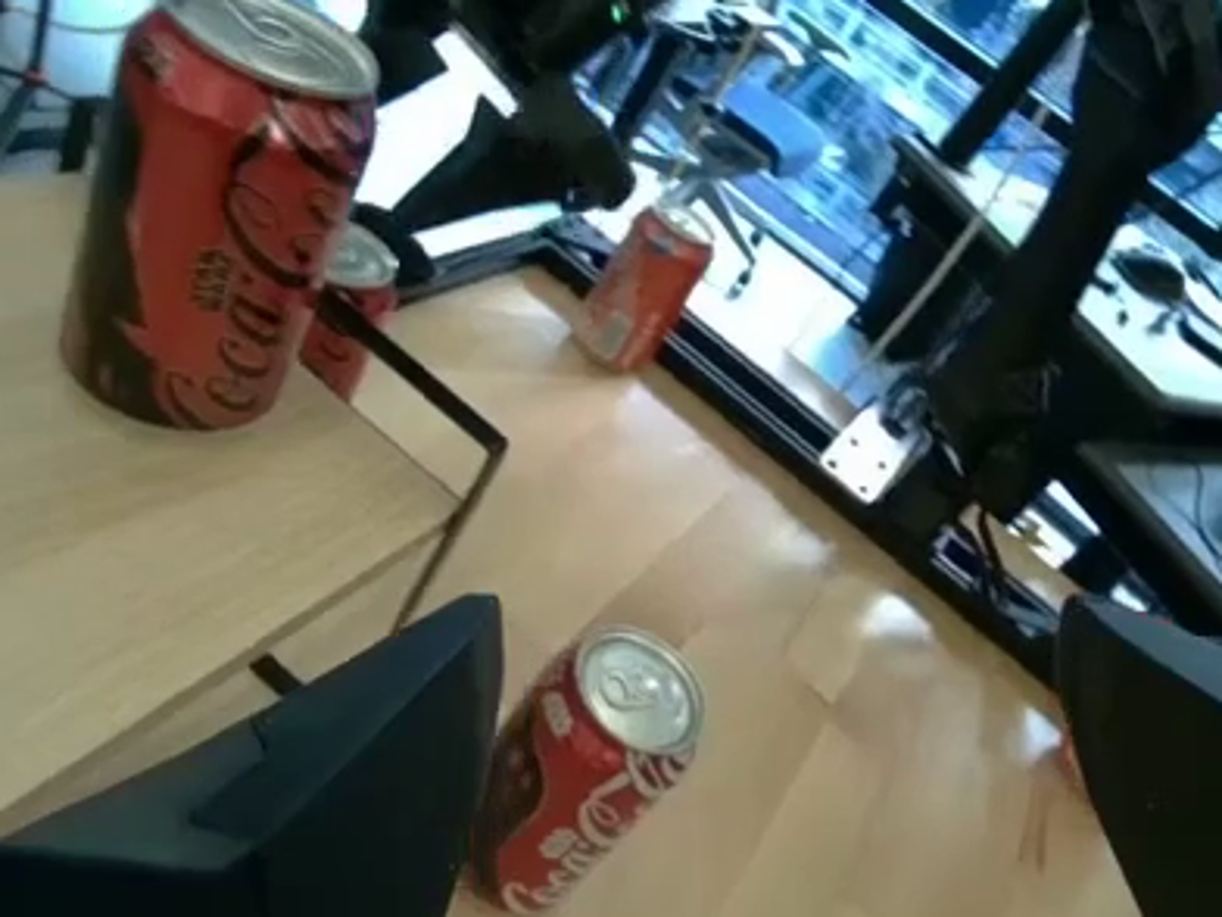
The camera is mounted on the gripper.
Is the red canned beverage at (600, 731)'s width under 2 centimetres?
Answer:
no
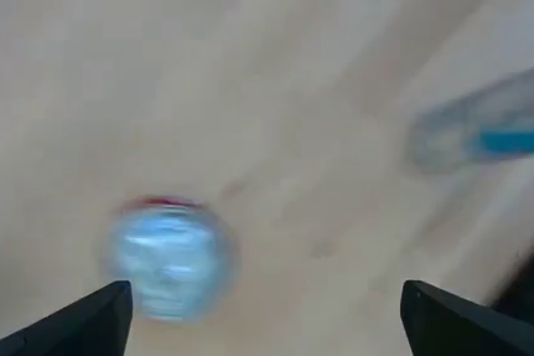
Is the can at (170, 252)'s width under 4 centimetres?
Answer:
no
